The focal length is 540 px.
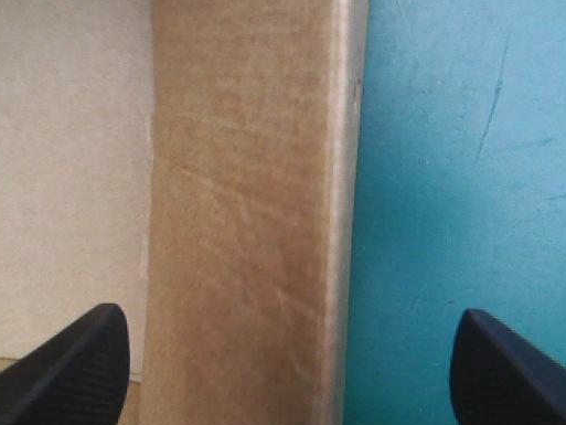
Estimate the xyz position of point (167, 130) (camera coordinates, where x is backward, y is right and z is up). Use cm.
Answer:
(-17.1, -3.6, 2.6)

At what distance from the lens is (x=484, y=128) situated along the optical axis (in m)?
0.20

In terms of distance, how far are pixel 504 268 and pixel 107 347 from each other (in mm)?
154

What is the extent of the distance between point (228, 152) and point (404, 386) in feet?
0.45

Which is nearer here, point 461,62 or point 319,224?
point 319,224

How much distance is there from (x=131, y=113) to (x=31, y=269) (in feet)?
0.28

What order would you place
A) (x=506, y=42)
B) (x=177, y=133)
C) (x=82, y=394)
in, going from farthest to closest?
(x=506, y=42), (x=177, y=133), (x=82, y=394)

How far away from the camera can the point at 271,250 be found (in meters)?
0.12

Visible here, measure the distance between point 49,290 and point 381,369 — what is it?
0.15 metres

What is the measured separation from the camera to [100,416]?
0.11 meters

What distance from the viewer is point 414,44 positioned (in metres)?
0.20

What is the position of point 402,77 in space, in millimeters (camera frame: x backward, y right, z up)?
(-202, 44, 50)

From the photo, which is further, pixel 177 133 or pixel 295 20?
pixel 177 133

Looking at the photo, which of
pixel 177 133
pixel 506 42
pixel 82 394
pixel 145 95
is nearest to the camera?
pixel 82 394

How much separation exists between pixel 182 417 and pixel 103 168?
11.1 centimetres

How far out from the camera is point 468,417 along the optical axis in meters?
0.11

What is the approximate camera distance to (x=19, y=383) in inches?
3.37

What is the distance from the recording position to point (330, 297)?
10.6 cm

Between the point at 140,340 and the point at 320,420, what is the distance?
14.6 centimetres

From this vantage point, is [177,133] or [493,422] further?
[177,133]

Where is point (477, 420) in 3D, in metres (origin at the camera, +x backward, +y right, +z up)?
(-0.108, 0.038, -0.041)

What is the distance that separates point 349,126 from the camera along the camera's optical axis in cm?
10.4

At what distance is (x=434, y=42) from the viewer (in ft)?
0.65
